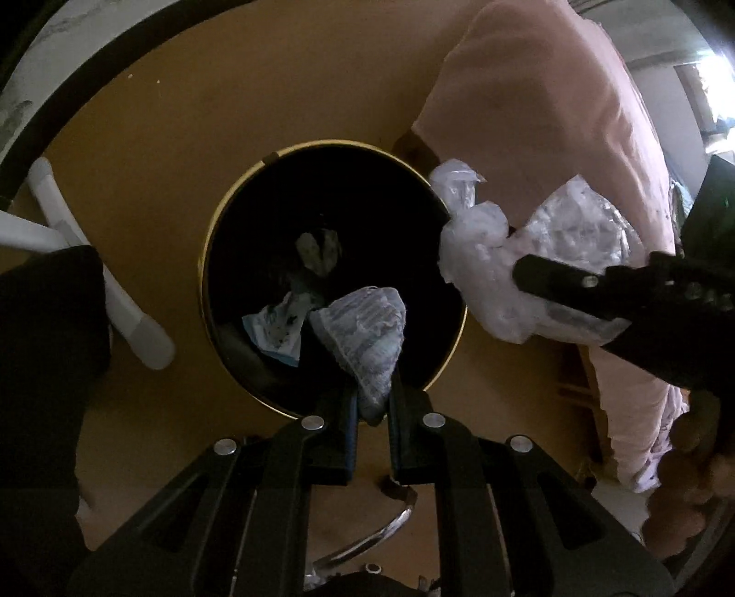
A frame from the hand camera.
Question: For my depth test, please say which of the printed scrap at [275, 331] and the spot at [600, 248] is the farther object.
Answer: That would be the printed scrap at [275, 331].

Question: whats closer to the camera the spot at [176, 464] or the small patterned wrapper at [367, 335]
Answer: the small patterned wrapper at [367, 335]

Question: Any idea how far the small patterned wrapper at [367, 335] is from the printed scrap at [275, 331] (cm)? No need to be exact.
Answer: Approximately 27 cm.

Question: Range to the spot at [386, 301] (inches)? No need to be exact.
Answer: The camera is 5 in from the spot at [386, 301].

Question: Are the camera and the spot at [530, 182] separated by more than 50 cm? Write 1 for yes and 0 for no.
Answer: 0

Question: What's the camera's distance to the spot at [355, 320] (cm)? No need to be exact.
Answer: Estimated at 12 cm.

